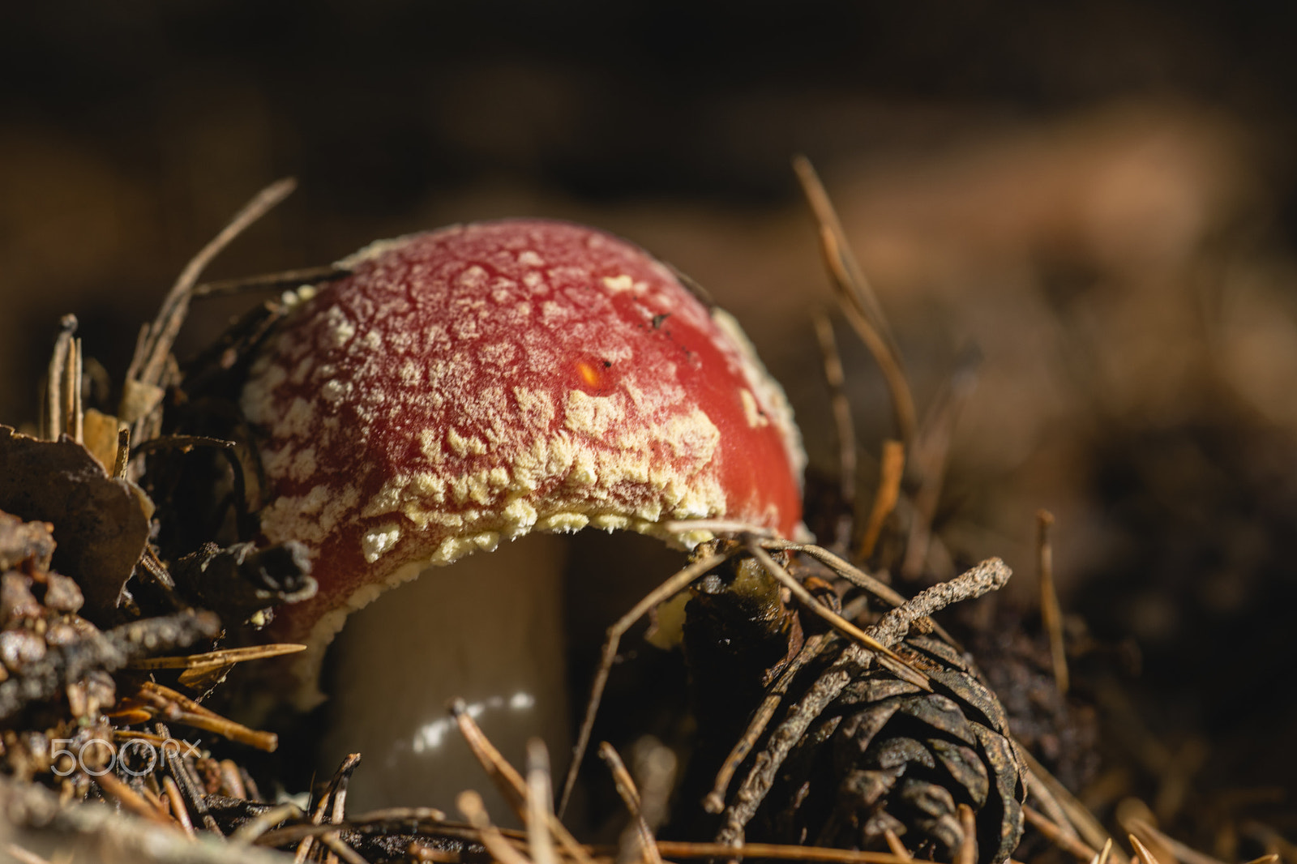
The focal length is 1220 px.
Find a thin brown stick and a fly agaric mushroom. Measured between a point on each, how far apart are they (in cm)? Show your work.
Thin brown stick: pixel (842, 680), depth ~ 12.7 cm
Fly agaric mushroom: pixel (490, 464), depth ~ 12.2 cm
Offset in the image plane ~ 4.2 cm
Depth offset = 12.7 - 12.2 = 0.5 cm
Total distance = sqrt(offset in the image plane**2 + depth offset**2) = sqrt(4.2**2 + 0.5**2) = 4.2 cm
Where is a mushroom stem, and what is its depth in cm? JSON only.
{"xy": [447, 662], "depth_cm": 14.3}
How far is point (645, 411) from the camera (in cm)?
12.8
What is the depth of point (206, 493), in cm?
14.1
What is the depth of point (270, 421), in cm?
13.5
